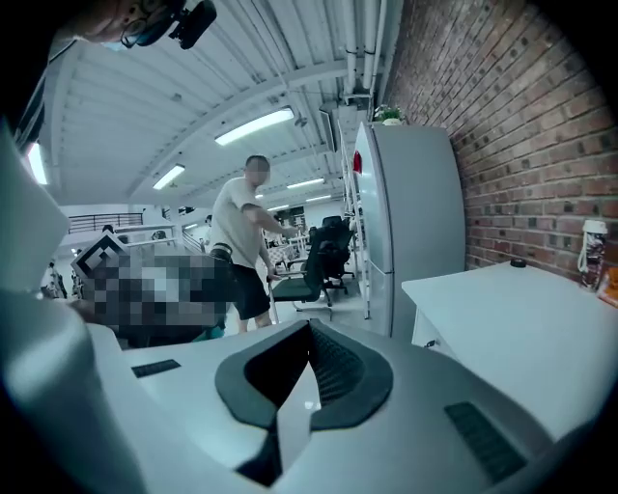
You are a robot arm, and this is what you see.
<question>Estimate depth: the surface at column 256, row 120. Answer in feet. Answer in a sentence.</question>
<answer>Its depth is about 4.7 ft.</answer>
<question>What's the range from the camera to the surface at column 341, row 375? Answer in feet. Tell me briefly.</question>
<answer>Looks like 0.2 ft.</answer>
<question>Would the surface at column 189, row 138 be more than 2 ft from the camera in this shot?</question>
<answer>yes</answer>
